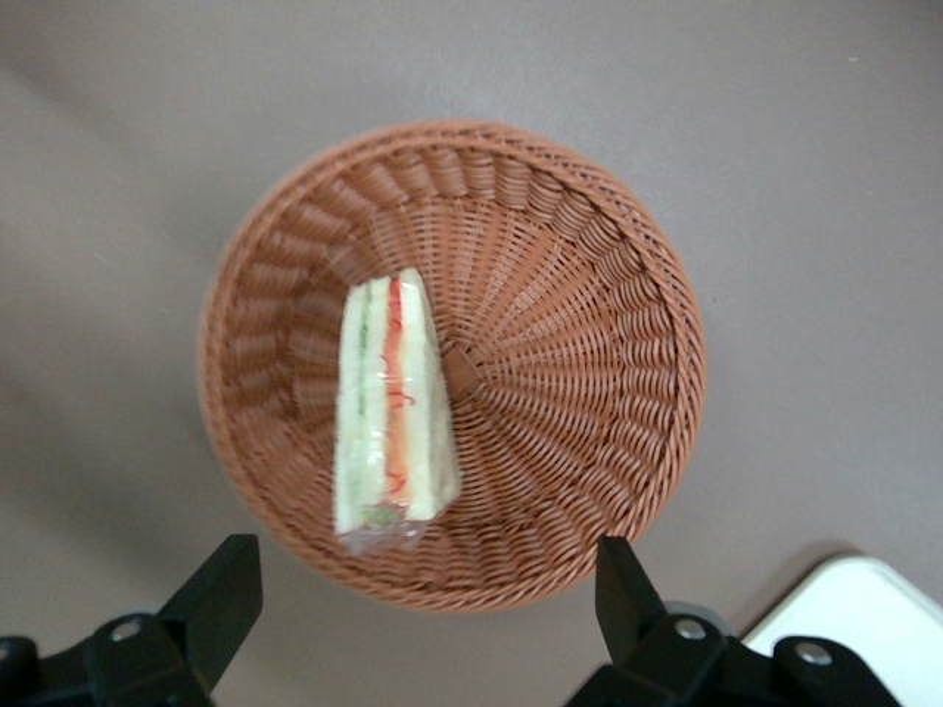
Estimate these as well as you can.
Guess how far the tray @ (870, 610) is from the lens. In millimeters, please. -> I'd estimate 411 millimeters.
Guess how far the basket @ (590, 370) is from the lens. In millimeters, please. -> I'd estimate 371 millimeters.
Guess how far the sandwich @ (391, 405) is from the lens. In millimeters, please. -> I'd estimate 298 millimeters.
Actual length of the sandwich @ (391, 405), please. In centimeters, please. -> Approximately 15 centimeters.
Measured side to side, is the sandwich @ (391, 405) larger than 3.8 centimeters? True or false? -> True.
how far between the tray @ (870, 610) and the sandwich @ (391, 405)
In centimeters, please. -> Approximately 38 centimeters.
